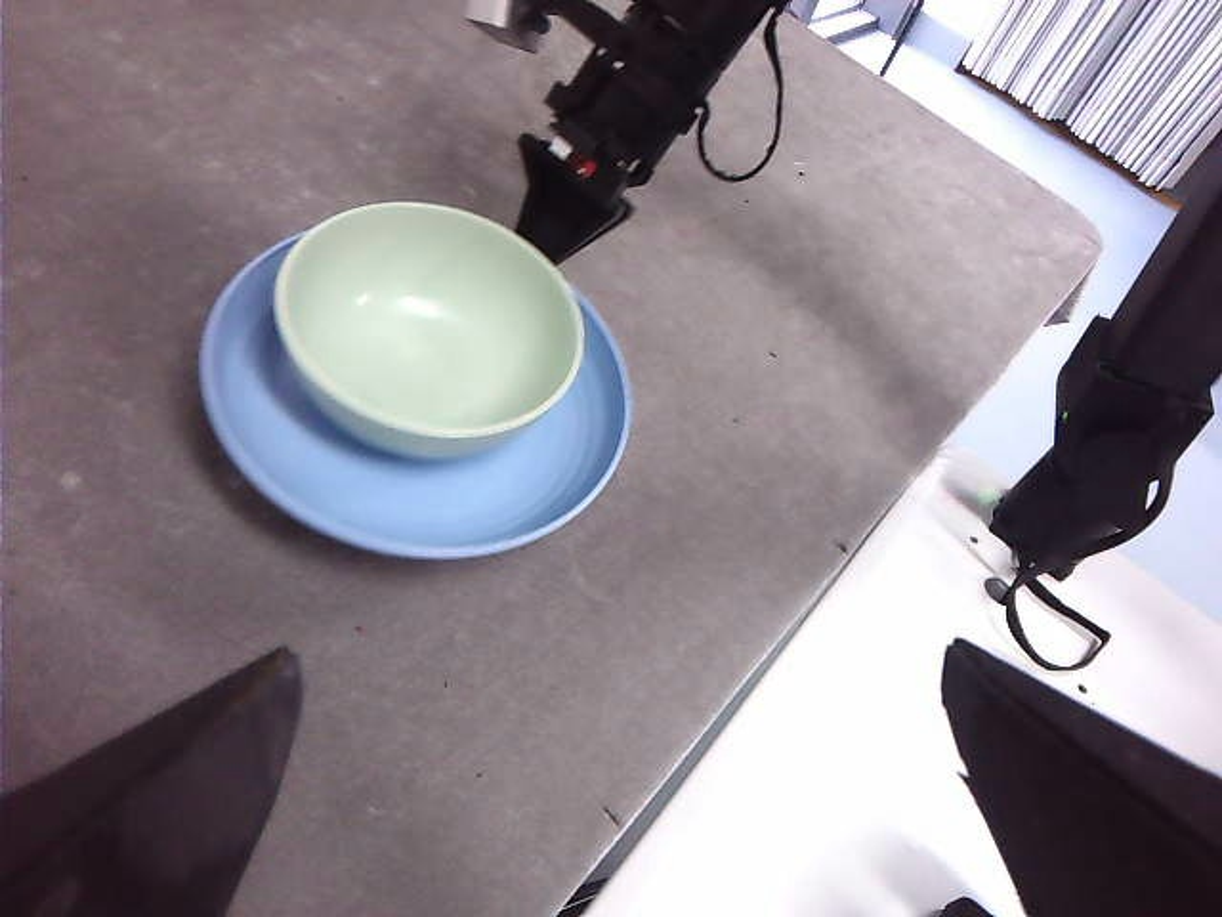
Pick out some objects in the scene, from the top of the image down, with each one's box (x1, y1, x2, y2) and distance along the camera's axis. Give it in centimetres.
1. light green bowl: [275, 203, 584, 458]; 47.5 cm
2. blue plate: [200, 237, 632, 558]; 45.0 cm

